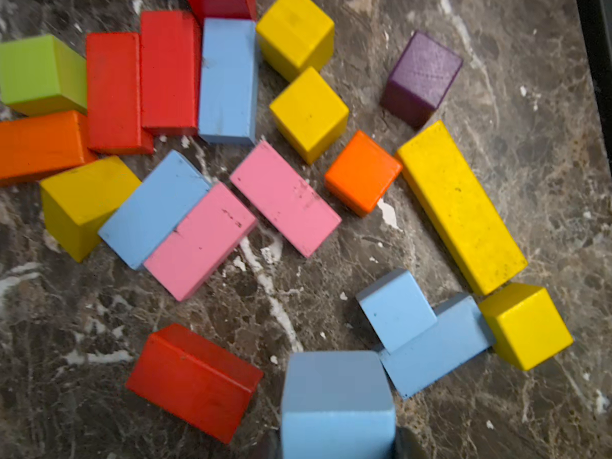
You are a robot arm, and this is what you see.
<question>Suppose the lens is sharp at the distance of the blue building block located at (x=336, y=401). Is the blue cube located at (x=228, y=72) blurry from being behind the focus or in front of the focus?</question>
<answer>behind the focus</answer>
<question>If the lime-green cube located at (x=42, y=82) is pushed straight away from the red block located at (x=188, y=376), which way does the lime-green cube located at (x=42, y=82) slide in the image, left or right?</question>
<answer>left</answer>
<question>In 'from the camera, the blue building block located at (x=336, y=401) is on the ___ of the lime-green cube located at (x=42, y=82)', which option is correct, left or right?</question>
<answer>right</answer>
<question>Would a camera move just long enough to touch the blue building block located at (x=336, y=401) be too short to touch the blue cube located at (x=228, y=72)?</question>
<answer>yes</answer>
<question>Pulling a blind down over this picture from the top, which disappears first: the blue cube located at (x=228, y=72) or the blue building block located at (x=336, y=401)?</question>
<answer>the blue cube</answer>
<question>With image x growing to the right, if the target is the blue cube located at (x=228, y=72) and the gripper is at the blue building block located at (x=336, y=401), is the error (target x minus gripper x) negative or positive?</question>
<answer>negative</answer>
